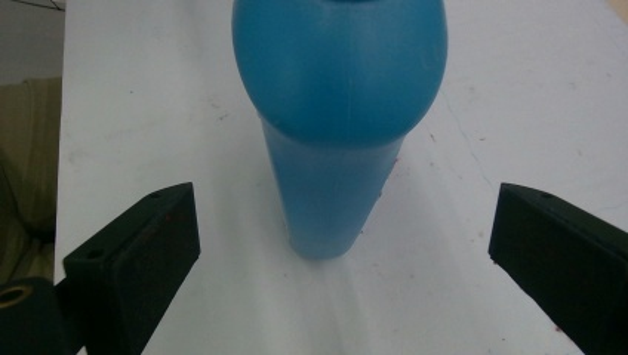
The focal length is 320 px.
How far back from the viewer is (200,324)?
19.4 centimetres

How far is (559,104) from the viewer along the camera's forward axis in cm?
26.4

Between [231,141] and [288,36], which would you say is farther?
[231,141]

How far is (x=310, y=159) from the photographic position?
0.080 metres

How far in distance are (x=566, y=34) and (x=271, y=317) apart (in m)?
0.351

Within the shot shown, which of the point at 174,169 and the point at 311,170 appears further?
the point at 174,169

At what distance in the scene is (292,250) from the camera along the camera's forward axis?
212 millimetres

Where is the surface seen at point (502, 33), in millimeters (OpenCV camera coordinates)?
(173, -132, 293)

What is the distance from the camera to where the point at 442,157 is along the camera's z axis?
0.793ft

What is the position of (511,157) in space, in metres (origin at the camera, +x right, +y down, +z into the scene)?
(0.150, -0.015, 0.243)

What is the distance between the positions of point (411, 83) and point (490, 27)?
293 mm

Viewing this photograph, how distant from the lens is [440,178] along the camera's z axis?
0.771 ft

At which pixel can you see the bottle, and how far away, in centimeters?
(341,111), 6.8 centimeters

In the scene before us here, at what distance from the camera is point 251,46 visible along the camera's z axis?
0.227 ft

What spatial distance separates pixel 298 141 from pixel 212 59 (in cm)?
23.4

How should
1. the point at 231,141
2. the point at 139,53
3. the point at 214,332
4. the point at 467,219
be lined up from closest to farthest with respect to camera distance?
the point at 214,332
the point at 467,219
the point at 231,141
the point at 139,53

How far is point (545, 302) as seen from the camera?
0.257 ft

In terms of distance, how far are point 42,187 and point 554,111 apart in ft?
1.649
